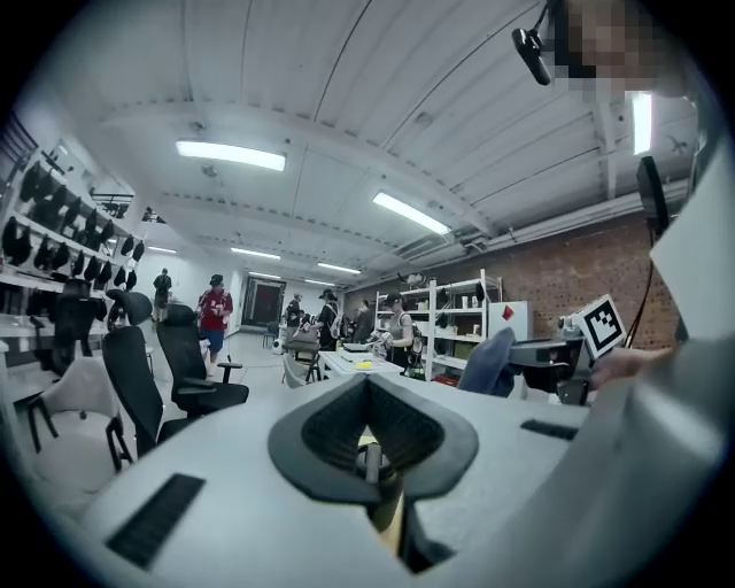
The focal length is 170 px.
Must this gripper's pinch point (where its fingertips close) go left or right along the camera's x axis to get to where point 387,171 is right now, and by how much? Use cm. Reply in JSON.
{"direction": "right", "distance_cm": 21.8}

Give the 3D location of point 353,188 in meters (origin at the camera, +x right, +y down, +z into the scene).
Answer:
(-0.185, -1.400, 2.210)

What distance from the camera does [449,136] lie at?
1.26m

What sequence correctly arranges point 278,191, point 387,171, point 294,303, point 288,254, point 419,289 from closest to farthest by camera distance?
point 387,171
point 278,191
point 419,289
point 294,303
point 288,254

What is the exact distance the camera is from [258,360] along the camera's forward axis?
11.135 ft

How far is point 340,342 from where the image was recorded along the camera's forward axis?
1929 millimetres

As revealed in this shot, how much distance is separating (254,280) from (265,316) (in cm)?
127.4

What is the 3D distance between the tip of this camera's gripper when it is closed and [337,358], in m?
1.68

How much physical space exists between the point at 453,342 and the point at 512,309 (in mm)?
1298

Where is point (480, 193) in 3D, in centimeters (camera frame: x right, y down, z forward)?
(157.0, -132.7, 196.2)

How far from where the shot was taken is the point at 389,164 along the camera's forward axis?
1.58m

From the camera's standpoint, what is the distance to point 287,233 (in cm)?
364.4

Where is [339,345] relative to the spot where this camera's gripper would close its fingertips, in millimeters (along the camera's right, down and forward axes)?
(-314, 572, 1779)

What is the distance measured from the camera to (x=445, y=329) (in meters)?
2.85

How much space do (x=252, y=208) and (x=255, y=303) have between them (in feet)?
12.12

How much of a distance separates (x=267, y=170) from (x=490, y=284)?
3634 millimetres

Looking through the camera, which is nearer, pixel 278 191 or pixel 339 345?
pixel 339 345

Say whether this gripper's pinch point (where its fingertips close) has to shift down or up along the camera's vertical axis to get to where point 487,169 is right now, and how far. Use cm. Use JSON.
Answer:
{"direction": "up", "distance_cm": 145.9}

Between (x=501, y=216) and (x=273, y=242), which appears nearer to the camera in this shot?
(x=501, y=216)

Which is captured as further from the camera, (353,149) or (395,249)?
(395,249)

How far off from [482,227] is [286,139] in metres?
2.95

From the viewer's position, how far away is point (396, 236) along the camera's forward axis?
11.461 feet

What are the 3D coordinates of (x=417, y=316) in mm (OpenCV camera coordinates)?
(1128, 594, 3737)

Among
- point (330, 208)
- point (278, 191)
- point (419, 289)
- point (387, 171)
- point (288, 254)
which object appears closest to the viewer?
point (387, 171)

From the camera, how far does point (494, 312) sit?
2070 mm

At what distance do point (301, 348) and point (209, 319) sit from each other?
144.7cm

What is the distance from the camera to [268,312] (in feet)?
17.89
